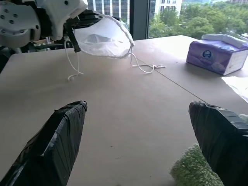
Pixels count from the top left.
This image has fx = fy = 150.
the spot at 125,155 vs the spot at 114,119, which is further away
The spot at 114,119.
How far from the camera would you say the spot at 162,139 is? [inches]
8.6in.
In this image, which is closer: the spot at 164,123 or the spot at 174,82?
The spot at 164,123.
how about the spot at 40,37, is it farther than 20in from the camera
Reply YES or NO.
NO.
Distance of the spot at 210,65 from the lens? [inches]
16.2in.
